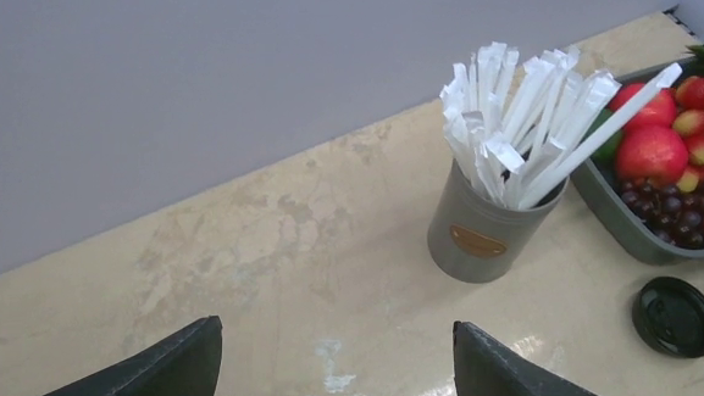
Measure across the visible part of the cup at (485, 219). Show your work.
True span ≈ 9.5 cm
Edges: (439, 202), (531, 236)
Apparent span = √((531 - 439)² + (236 - 202)²) = 98 px
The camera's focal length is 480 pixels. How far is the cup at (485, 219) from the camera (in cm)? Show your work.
Distance from the camera = focal length × true span / apparent span = 480 × 9.5 / 98 = 46.5 cm
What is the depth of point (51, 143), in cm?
43.3
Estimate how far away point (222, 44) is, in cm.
44.0
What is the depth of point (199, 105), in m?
0.482
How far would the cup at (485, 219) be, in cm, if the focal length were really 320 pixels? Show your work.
Distance from the camera = focal length × true span / apparent span = 320 × 9.5 / 98 = 31.0 cm
